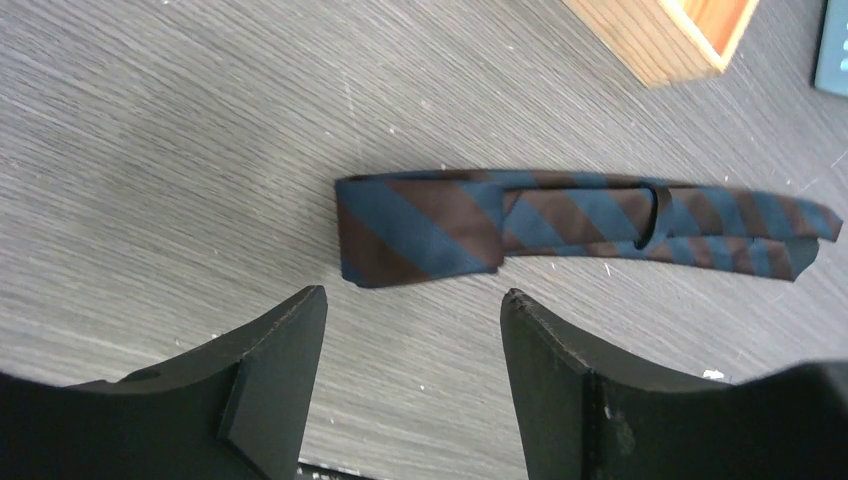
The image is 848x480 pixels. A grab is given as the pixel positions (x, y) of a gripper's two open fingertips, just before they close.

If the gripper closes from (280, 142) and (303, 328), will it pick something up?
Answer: No

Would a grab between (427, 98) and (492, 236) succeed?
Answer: No

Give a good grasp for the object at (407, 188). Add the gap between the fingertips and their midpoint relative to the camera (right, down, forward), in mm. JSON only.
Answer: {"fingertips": [[411, 155], [413, 292]], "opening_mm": 67, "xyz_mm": [-3, -9, 211]}

